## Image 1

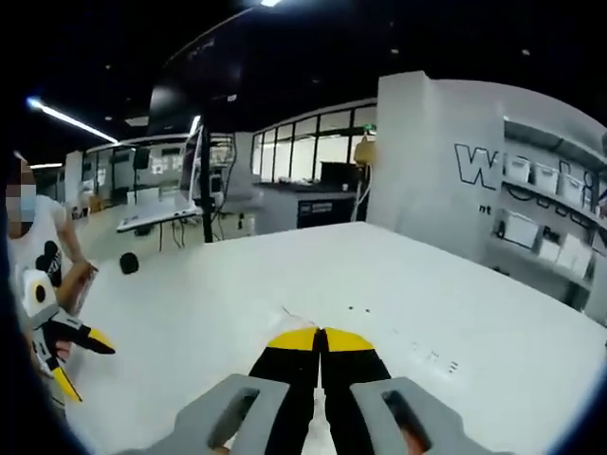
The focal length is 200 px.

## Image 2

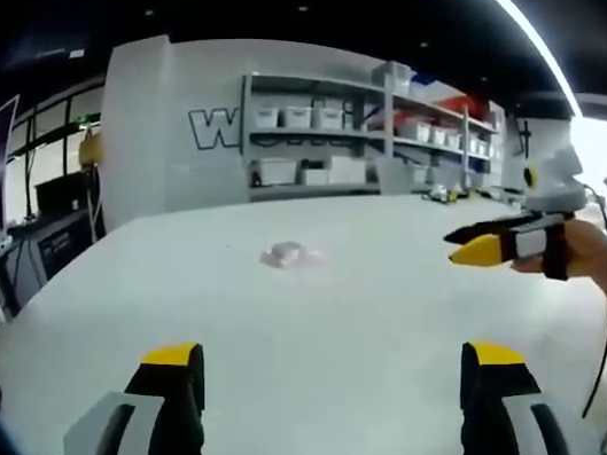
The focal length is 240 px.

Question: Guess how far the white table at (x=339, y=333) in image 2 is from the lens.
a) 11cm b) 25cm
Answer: b

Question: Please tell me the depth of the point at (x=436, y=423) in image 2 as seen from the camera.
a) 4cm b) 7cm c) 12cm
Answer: c

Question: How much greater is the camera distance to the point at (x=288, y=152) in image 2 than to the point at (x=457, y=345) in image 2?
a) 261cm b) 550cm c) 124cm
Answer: a

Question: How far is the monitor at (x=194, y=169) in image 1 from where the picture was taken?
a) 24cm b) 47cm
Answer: b

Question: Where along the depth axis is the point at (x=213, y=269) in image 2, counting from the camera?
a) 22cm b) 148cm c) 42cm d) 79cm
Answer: c

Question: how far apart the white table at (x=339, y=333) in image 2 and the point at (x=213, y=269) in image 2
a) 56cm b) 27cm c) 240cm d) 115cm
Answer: b

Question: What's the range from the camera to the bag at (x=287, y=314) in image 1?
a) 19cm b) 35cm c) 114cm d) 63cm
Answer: b

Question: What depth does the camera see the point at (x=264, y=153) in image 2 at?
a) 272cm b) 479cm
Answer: a

